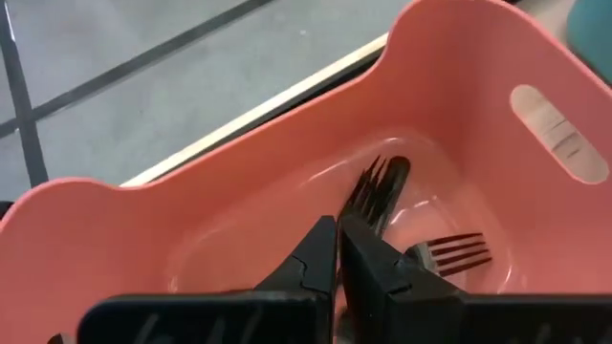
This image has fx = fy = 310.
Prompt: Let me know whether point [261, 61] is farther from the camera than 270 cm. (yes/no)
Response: no

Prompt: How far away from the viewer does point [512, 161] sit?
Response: 0.189 m

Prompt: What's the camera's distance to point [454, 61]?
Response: 0.181 m

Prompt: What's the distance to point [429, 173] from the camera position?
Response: 0.242 m

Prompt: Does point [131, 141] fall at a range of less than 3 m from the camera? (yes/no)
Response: yes

